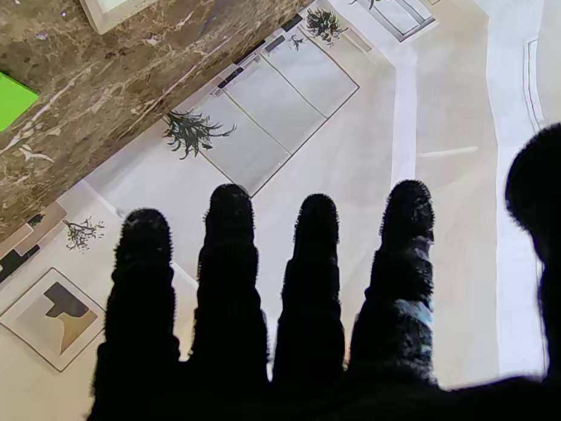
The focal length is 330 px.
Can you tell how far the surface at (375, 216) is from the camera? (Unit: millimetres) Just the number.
669
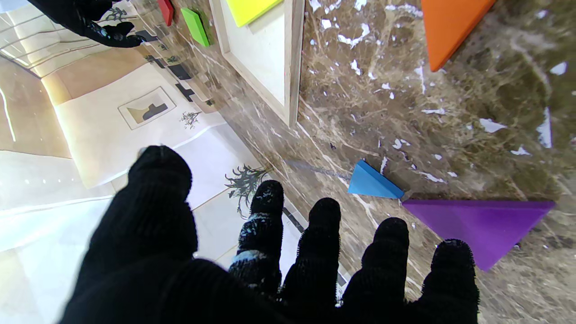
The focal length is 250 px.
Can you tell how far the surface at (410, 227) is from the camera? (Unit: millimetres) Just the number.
216
